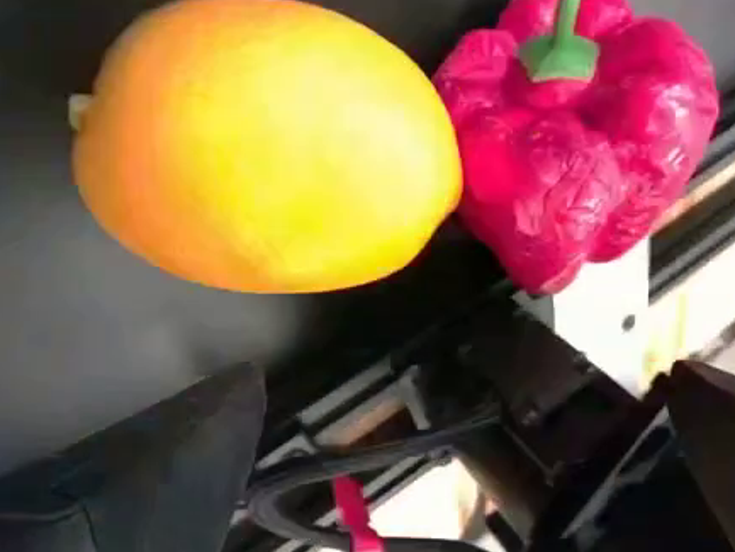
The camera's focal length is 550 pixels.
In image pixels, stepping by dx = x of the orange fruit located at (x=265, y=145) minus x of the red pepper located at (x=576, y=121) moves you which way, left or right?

Left.

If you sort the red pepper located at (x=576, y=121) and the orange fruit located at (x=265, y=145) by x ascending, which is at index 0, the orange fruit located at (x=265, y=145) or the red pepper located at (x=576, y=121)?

The orange fruit.

